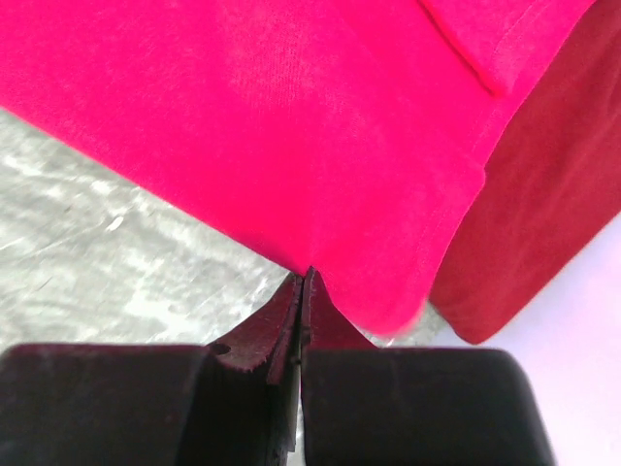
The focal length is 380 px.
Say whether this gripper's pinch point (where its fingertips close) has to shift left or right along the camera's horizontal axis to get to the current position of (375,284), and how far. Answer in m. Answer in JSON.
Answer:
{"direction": "right", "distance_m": 0.035}

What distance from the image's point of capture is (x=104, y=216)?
0.618 feet

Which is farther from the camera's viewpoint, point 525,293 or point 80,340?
point 525,293

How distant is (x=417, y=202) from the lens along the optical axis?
20.3cm

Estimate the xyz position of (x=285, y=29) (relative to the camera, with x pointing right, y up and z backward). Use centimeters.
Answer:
(-1.4, 8.5, -16.0)

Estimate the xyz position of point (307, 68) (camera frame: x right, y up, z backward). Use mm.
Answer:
(-5, 71, -168)

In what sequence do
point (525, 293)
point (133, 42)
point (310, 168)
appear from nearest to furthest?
point (133, 42) → point (310, 168) → point (525, 293)

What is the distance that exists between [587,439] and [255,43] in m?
0.316

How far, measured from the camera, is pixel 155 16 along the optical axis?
148 millimetres

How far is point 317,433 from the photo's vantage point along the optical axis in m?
0.029

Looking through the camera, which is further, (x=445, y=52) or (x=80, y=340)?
(x=80, y=340)

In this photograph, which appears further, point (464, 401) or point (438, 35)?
point (438, 35)

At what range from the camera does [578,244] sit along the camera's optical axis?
0.978 ft

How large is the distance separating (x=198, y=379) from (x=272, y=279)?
21.0 cm

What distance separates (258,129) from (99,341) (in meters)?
0.152

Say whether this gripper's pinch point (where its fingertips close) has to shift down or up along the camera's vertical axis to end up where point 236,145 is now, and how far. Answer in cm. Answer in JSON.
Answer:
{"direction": "up", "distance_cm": 5.8}

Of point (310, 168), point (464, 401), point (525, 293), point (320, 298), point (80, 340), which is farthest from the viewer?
point (525, 293)

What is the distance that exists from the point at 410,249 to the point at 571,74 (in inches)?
5.95

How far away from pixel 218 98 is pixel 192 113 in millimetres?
13

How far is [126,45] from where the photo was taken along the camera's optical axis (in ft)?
0.491

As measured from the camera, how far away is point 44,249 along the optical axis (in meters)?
0.184

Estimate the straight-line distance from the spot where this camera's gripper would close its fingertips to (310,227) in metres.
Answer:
0.046

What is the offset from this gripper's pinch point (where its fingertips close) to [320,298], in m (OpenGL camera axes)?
(0.006, -0.001, 0.039)

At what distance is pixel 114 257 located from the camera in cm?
19.9

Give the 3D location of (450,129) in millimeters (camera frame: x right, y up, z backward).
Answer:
(71, 54, -203)

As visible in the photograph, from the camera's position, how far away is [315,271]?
14.0 cm

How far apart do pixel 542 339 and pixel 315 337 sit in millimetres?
293
